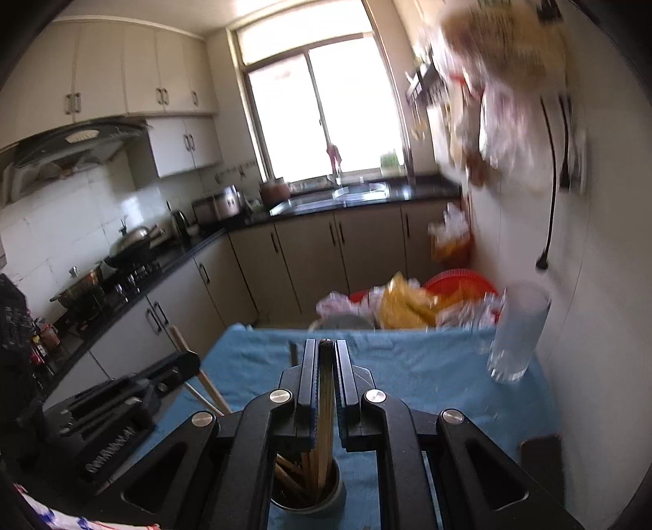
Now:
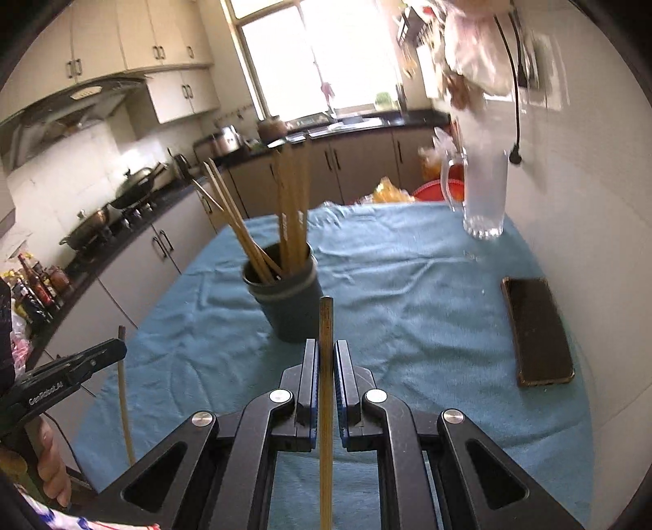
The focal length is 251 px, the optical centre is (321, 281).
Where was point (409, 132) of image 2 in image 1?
[418, 206]
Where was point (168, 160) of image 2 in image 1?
[166, 215]
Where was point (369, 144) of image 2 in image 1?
[376, 219]
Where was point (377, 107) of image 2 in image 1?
[383, 170]
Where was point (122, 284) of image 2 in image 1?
[114, 356]
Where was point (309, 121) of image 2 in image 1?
[313, 184]
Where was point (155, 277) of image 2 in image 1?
[149, 351]
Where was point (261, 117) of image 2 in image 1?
[264, 178]
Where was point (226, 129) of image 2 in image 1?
[227, 190]
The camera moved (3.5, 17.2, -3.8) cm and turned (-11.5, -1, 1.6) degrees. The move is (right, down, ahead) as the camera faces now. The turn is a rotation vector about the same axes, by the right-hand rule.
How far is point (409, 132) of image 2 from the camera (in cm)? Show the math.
Same point in image 1: (418, 206)
Lens distortion: too large to triangulate
Estimated depth ≈ 112.5 cm
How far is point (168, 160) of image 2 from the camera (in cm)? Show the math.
Same point in image 1: (166, 215)
Lens distortion: too large to triangulate
Estimated depth ≈ 154.9 cm
